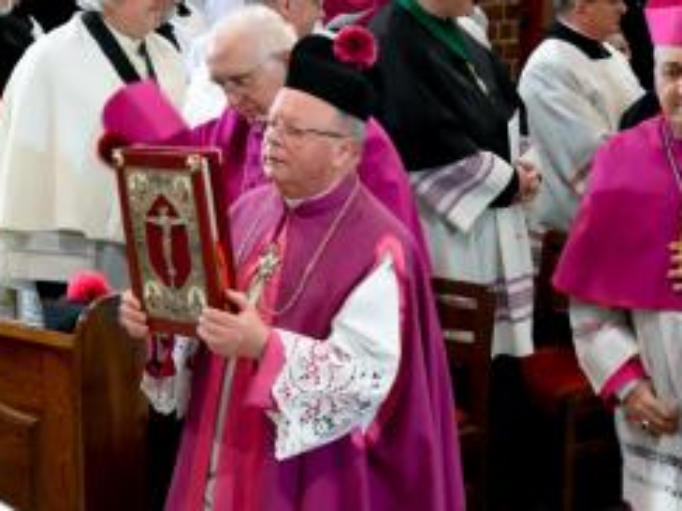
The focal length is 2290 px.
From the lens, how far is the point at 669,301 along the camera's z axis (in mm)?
5257

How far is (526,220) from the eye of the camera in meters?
7.68

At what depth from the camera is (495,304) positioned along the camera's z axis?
23.3 ft

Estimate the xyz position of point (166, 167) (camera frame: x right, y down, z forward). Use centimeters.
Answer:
(-34, -18, 458)

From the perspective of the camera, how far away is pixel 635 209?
5303 mm

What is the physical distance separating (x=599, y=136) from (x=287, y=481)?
11.8 feet

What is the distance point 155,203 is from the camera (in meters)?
4.64

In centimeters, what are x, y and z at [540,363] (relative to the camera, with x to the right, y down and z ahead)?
(66, 36, 760)

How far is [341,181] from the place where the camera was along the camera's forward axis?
4.80 m

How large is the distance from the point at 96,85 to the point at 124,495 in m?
1.37

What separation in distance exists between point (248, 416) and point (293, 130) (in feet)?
1.99

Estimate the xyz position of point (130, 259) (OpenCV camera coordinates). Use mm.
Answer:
(-432, 8, 4776)

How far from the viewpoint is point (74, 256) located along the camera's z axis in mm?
6711

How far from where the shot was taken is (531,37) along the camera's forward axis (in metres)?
14.1

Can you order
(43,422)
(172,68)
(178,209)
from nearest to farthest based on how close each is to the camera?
(178,209) < (43,422) < (172,68)

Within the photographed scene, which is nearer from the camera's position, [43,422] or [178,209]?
[178,209]

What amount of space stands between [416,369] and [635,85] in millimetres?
3782

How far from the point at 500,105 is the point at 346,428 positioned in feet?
9.95

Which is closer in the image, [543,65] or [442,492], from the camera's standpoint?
[442,492]

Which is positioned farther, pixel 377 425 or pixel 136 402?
pixel 136 402

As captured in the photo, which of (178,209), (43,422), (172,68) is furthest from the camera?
(172,68)

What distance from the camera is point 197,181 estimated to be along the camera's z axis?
4.54 meters

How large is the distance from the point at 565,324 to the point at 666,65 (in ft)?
9.47
